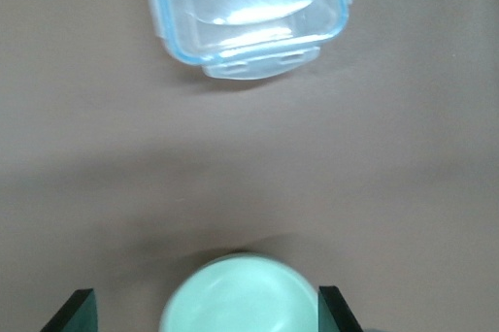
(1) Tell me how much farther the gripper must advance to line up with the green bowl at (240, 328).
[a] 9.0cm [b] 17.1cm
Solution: [b] 17.1cm
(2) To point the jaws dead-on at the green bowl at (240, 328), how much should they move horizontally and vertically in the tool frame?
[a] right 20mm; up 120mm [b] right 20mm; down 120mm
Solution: [b] right 20mm; down 120mm
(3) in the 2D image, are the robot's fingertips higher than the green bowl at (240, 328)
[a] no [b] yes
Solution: [b] yes
